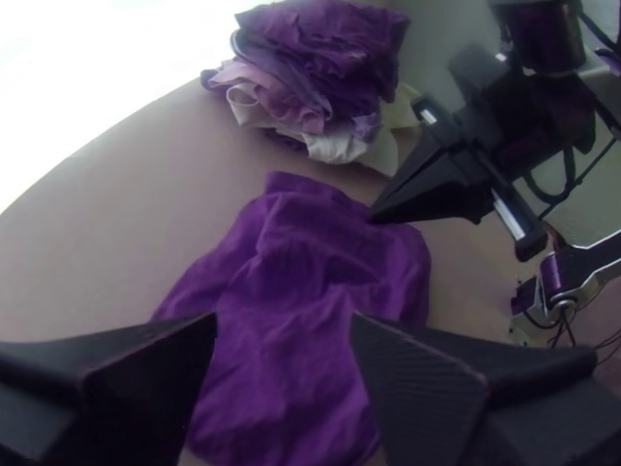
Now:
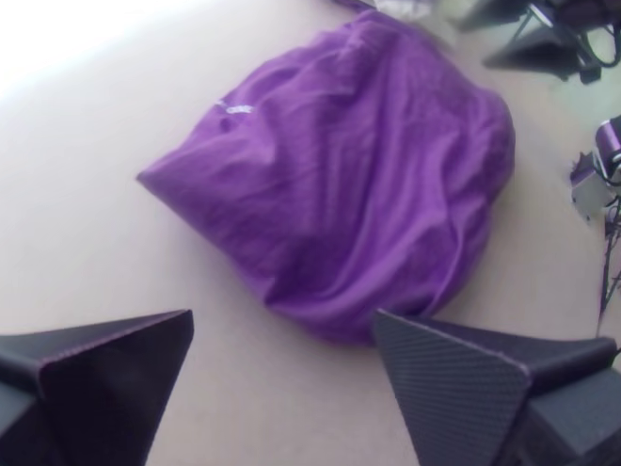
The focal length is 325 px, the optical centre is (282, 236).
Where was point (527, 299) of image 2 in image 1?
hidden
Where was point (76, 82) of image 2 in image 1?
[22, 269]
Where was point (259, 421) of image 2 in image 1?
out of view
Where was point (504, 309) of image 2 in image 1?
out of view
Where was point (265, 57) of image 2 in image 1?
[189, 245]
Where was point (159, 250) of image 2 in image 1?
hidden
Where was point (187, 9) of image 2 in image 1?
[117, 169]
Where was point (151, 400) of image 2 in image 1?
on the gripper
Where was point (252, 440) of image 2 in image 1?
out of view
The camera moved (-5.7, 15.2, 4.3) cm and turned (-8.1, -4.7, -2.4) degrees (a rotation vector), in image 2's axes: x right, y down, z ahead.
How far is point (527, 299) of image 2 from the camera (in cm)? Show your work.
Same point in image 1: hidden, so can't triangulate
Estimated depth ≈ 24.7 cm
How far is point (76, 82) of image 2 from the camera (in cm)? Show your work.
Same point in image 1: (22, 269)
Lens distortion: too large to triangulate
Estimated depth ≈ 27.3 cm
